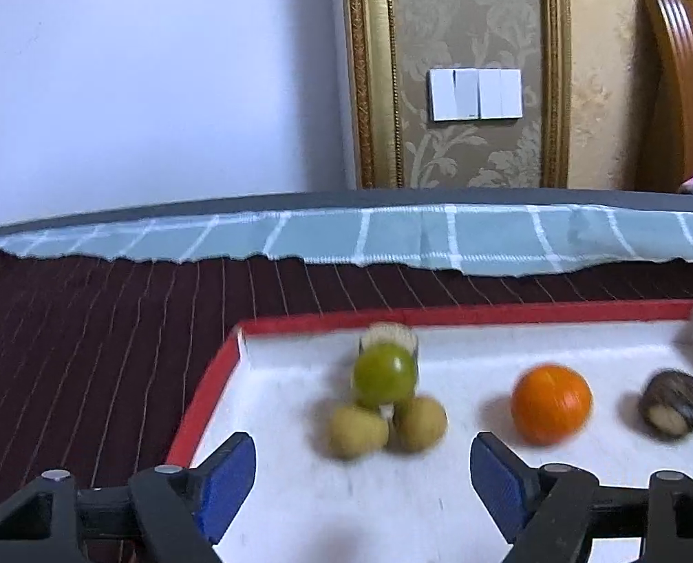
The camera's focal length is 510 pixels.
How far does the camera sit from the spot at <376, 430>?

roughly 24.3 cm

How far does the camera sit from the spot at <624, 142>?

roughly 97.6 cm

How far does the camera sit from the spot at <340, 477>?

roughly 23.9 cm

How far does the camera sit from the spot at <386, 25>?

roughly 74.5 cm

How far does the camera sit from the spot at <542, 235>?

roughly 48.9 cm

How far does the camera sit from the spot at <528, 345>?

roughly 30.9 cm

